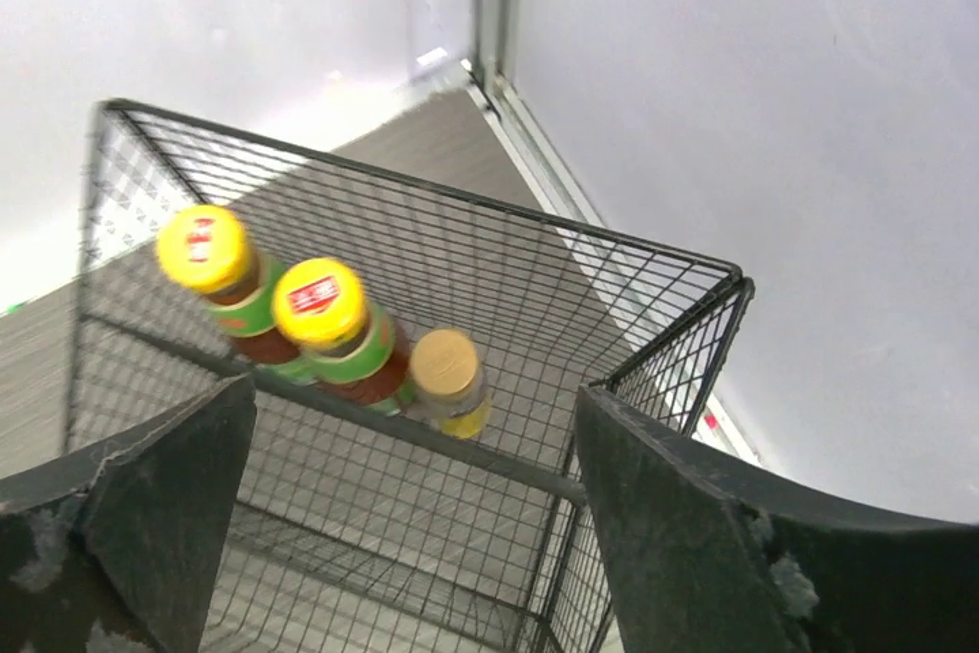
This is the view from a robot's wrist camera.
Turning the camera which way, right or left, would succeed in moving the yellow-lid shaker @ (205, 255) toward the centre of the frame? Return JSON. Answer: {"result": "left"}
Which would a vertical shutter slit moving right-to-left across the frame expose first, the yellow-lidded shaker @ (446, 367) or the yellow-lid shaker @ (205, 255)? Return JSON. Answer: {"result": "the yellow-lidded shaker"}
